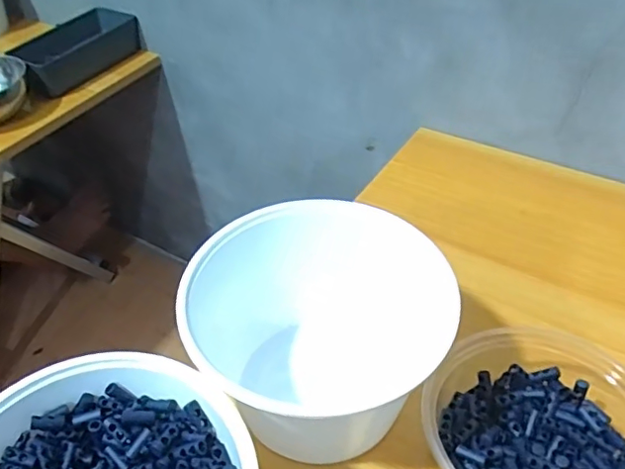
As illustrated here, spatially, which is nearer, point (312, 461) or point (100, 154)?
point (312, 461)

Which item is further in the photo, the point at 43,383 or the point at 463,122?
the point at 463,122

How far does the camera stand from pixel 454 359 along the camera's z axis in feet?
1.196

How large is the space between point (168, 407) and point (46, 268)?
95.5cm

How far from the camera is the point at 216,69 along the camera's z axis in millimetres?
823

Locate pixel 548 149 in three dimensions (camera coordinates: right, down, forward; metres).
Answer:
(0.247, -0.088, 0.613)

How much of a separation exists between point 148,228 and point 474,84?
85.2 centimetres

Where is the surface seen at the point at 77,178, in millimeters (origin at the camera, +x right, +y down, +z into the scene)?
(-499, -118, 1137)

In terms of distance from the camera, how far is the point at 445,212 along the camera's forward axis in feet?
1.833

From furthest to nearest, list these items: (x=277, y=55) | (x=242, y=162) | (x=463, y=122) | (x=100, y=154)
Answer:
1. (x=100, y=154)
2. (x=242, y=162)
3. (x=277, y=55)
4. (x=463, y=122)

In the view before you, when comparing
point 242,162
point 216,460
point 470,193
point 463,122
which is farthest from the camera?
point 242,162

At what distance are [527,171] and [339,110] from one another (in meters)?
0.253

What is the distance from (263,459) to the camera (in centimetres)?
35.8

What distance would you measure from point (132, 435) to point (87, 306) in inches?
38.24

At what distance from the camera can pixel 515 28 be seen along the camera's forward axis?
54.1cm

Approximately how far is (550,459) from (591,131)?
35.8 centimetres

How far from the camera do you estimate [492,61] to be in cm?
57.8

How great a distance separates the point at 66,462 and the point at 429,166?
0.456 metres

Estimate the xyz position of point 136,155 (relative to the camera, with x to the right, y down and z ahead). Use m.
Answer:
(-0.364, -0.162, 1.120)

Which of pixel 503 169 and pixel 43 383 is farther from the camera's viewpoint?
pixel 503 169

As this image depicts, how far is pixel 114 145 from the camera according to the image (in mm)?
1070

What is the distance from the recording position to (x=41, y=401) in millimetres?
296

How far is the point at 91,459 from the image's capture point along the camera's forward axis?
0.298m
